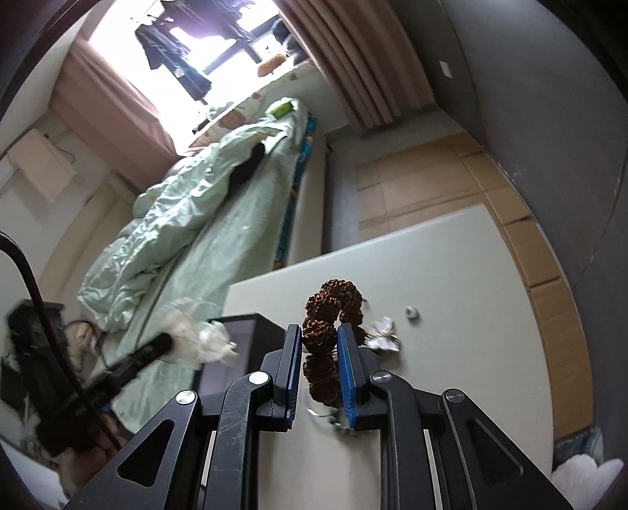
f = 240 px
How far away from the viewer does the spot at (138, 138) sit? Round it.
1.4 m

What's the distance to the spot at (391, 249) from the camera position? Round it.
0.3 m

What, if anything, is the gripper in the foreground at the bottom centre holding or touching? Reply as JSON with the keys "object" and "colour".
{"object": "beaded or scrunchie-like band", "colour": "brown"}

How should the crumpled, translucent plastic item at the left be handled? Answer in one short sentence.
Grip it gently, since it is thin and could tear or slip.

Please tell me the depth of the spot near (196, 341) as seen from the camera. Round it.
0.2 m

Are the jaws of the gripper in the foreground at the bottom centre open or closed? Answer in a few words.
Partly open, with a narrow gap

